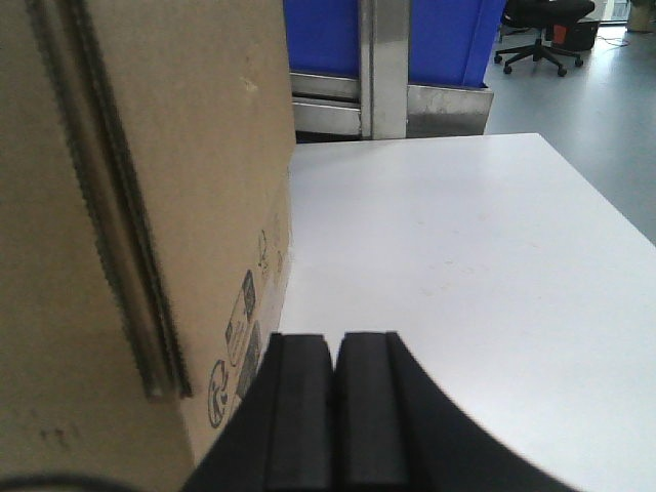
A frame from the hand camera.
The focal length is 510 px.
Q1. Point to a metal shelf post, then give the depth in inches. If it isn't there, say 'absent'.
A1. column 384, row 62, 26.4 inches

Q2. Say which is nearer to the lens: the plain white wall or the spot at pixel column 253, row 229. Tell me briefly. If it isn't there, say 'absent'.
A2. absent

